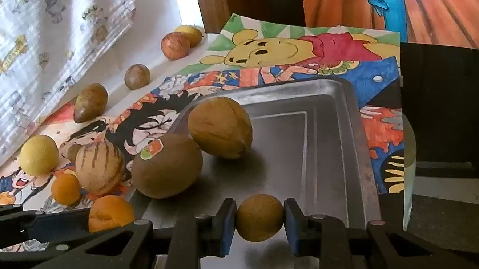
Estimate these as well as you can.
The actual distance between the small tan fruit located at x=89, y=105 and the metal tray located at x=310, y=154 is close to 13.8 inches.
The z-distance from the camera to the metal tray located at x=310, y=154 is 9.0 inches.
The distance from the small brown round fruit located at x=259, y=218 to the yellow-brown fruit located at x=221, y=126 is 4.3 inches.
